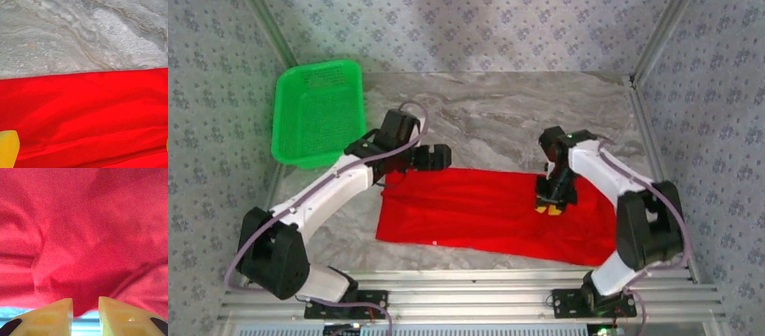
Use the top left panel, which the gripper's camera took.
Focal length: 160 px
### How far are the gripper fingertips from the red cloth near [92, 108], in cm?
15.3

